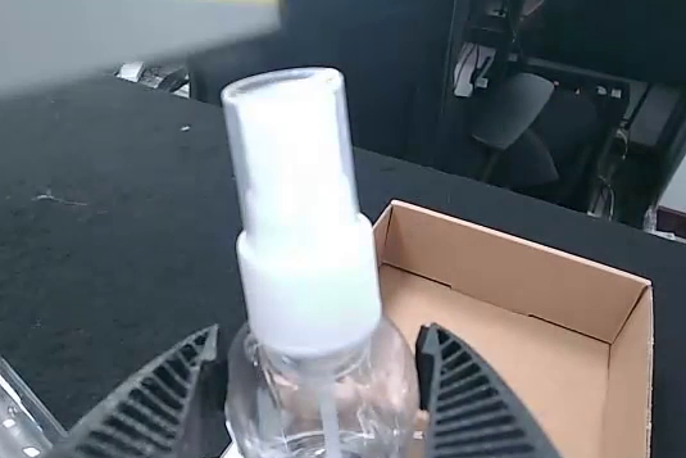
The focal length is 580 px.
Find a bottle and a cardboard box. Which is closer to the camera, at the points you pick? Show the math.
Bottle: at (321, 397), depth ≈ 11.8 cm
Cardboard box: at (560, 322), depth ≈ 36.7 cm
Depths: 11.8 < 36.7
Closer: bottle
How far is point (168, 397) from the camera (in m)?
0.11
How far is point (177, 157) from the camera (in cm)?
51.7
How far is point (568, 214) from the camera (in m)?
0.46
